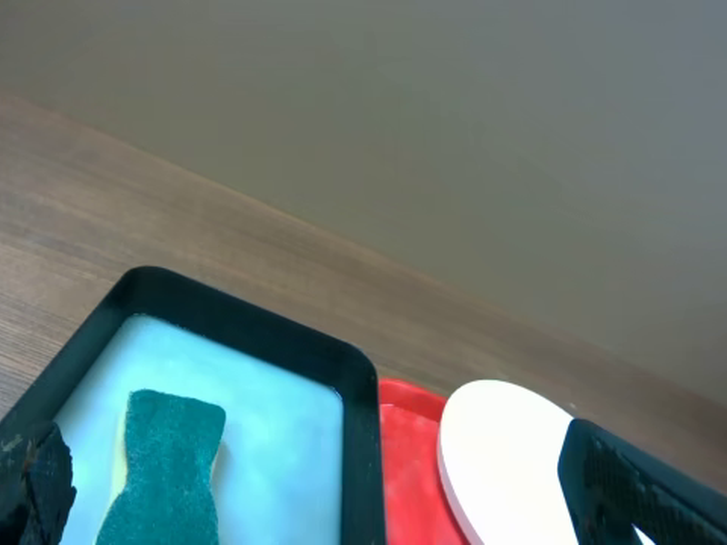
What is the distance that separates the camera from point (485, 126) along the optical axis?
565 millimetres

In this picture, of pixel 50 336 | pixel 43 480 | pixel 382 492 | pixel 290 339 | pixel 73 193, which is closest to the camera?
pixel 43 480

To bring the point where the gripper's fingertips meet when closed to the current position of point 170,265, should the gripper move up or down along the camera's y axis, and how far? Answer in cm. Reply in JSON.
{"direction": "up", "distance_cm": 4.0}

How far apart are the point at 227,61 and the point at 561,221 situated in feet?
1.42

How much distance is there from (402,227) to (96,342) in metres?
0.41

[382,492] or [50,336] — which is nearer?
[382,492]

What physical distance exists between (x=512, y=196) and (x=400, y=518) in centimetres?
41.4

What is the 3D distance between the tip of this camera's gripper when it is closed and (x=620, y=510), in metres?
0.05

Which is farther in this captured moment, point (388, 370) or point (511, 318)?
point (511, 318)

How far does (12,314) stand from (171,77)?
342 millimetres

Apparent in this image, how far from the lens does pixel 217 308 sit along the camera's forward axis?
1.142 ft

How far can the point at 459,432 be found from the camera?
360 millimetres

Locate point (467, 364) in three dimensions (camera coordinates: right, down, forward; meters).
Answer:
(0.105, 0.094, 0.516)

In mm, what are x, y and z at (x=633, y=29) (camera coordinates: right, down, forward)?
(271, -245, 520)

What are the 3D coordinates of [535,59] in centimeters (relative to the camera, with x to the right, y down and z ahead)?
(17.8, -22.2, 53.1)

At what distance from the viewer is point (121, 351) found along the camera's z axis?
0.31 meters

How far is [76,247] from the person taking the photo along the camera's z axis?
1.239 feet

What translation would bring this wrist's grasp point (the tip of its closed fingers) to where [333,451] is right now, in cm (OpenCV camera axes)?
(-1.0, 8.6, 23.4)

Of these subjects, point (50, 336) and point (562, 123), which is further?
point (562, 123)

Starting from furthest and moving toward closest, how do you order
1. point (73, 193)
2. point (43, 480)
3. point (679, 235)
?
point (679, 235) > point (73, 193) > point (43, 480)

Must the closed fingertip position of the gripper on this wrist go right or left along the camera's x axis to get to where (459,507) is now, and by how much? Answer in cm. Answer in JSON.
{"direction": "right", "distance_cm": 6.9}

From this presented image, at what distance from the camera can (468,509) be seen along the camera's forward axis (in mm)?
308

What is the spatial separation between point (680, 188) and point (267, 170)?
48.3 cm

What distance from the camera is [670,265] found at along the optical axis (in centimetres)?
65.4

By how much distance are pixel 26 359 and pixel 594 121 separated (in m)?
0.58

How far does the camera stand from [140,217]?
0.46 meters

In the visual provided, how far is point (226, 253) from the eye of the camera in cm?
47.5
